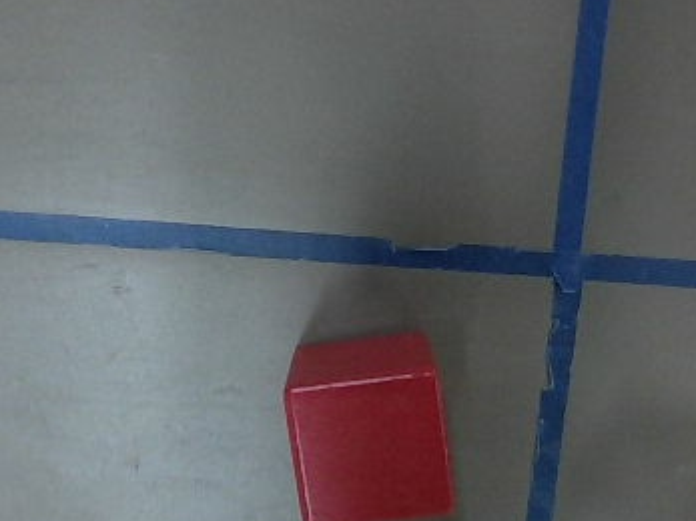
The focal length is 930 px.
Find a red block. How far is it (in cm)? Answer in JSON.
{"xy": [362, 399], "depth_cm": 28.0}
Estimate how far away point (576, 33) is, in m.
0.307
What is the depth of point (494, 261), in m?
0.324
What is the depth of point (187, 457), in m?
0.339
